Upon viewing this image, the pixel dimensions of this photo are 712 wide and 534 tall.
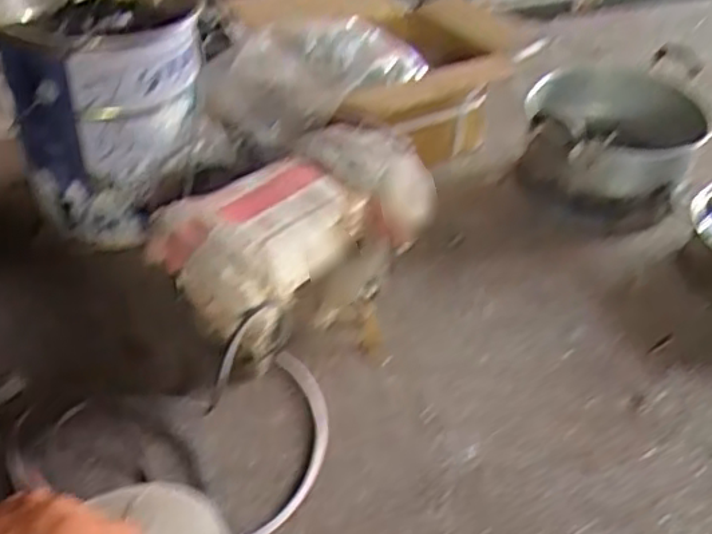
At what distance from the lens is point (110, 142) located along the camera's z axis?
111.9cm

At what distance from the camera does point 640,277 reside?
1252 millimetres

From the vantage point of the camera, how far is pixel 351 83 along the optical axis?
123.5 centimetres

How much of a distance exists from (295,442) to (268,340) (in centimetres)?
12.5

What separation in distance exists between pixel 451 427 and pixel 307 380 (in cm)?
19.4

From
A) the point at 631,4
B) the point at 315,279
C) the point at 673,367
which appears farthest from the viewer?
the point at 631,4

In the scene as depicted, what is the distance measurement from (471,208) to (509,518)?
60.9 cm

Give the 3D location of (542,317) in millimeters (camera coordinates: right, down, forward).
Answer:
(271, 73, 1172)

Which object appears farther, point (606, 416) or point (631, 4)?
point (631, 4)

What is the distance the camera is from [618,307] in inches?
46.67

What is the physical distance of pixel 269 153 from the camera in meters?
1.20

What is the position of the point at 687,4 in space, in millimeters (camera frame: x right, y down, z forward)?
(866, -688, 2088)

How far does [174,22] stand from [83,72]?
0.516ft

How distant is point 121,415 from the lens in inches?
38.15

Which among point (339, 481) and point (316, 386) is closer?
point (339, 481)

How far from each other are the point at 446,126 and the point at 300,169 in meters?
0.46

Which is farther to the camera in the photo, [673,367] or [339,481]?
[673,367]

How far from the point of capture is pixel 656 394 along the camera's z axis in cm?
106.3

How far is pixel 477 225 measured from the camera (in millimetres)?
1349

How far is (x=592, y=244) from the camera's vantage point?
132.6 cm

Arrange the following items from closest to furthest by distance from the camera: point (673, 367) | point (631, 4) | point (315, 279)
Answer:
point (315, 279), point (673, 367), point (631, 4)

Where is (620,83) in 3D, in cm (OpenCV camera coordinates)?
(46.3, -32.2, 139.9)

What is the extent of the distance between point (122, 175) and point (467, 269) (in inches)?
21.70
